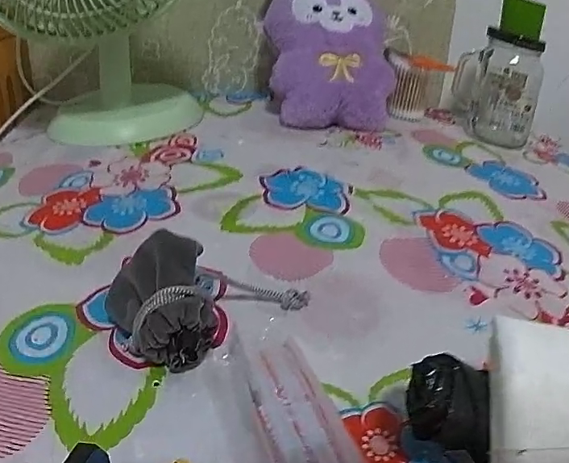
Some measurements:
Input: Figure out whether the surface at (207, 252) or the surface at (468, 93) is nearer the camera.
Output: surface at (207, 252)
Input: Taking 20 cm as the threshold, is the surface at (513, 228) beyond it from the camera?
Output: yes
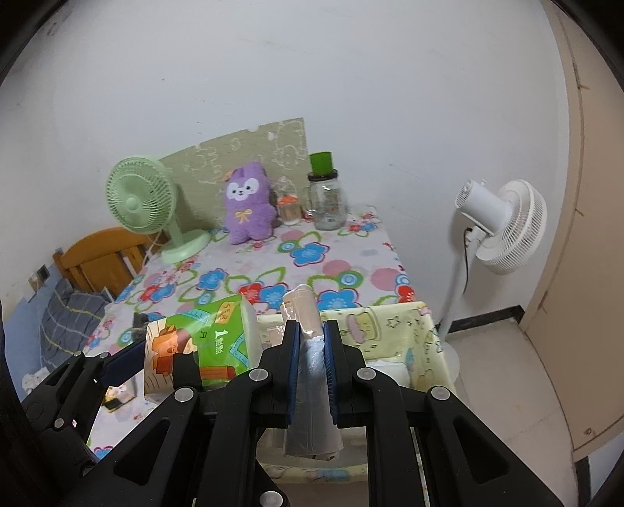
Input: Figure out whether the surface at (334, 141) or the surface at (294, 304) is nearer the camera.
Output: surface at (294, 304)
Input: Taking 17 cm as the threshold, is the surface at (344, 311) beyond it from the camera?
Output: yes
